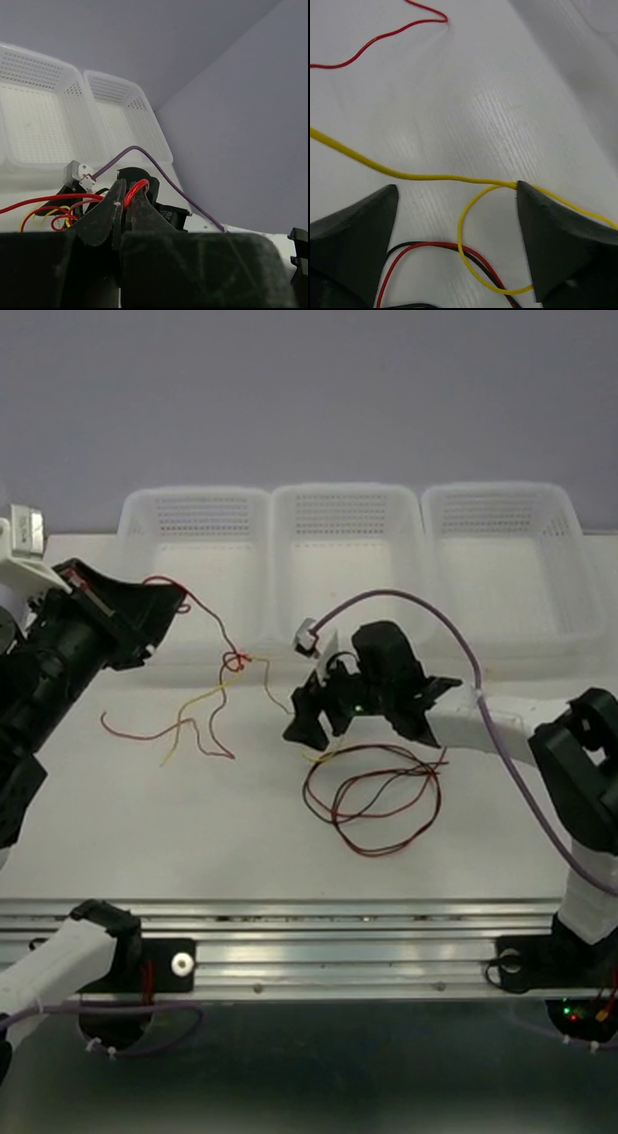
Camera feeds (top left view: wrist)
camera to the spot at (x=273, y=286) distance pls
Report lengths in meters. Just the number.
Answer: 0.031
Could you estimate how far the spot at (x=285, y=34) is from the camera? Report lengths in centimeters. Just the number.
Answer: 81.7
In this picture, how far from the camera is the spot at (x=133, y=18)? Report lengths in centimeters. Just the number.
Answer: 68.6
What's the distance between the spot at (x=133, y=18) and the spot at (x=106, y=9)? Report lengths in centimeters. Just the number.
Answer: 8.4
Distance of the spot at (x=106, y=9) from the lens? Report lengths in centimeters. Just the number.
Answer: 63.1
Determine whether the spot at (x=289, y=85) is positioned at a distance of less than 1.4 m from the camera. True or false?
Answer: true
